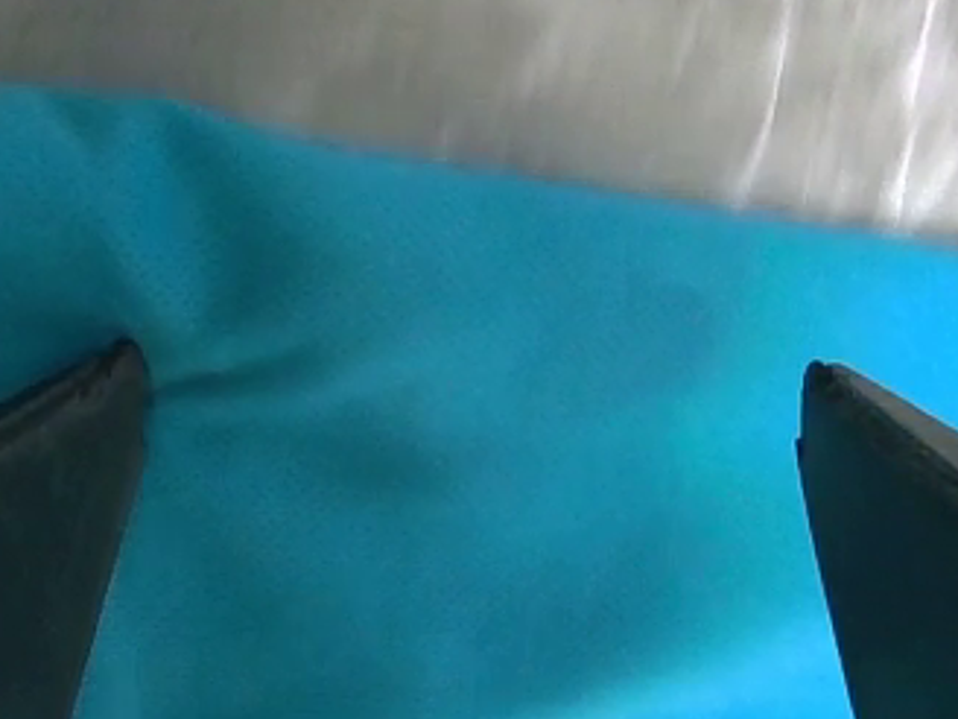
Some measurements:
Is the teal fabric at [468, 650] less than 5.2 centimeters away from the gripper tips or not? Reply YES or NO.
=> NO
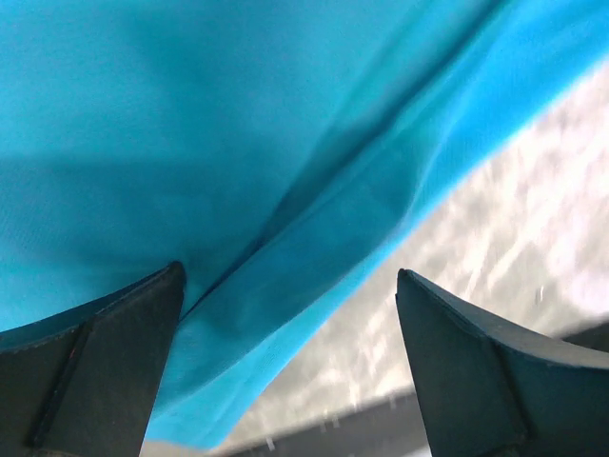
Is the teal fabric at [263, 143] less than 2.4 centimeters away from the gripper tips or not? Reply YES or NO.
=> NO
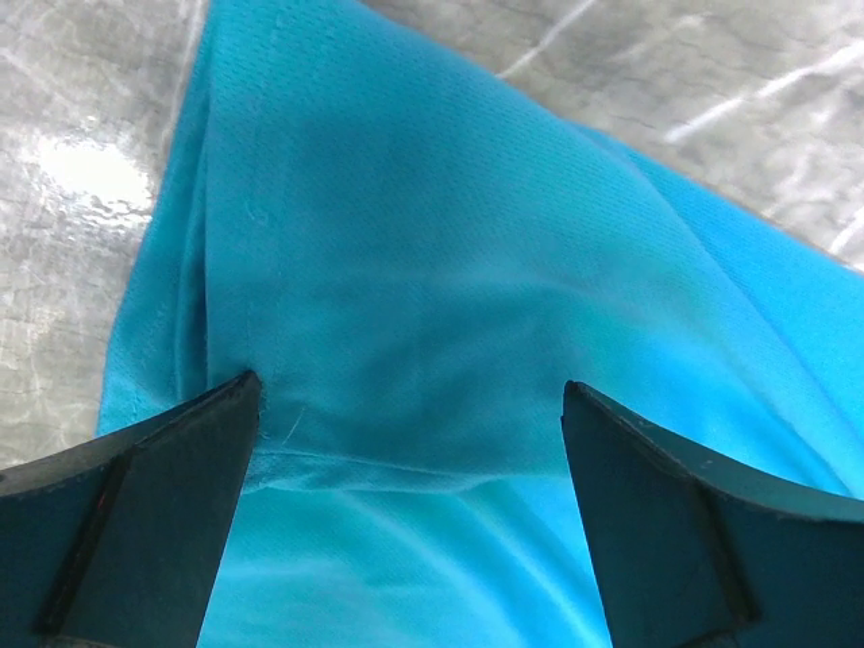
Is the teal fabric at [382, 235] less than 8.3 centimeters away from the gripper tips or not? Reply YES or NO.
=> YES
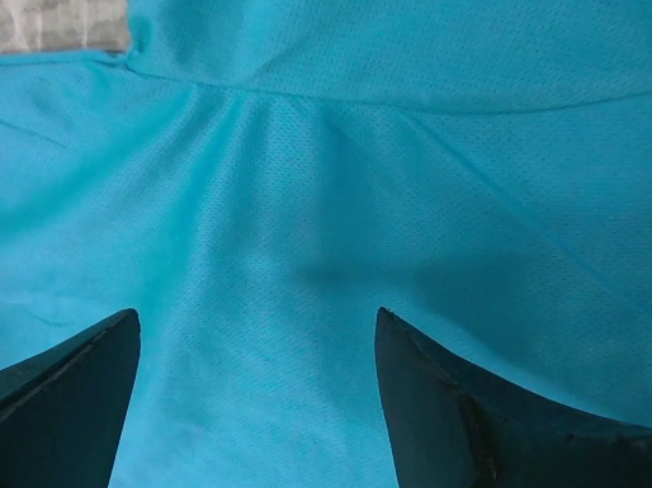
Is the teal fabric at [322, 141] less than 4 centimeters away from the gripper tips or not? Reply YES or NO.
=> NO
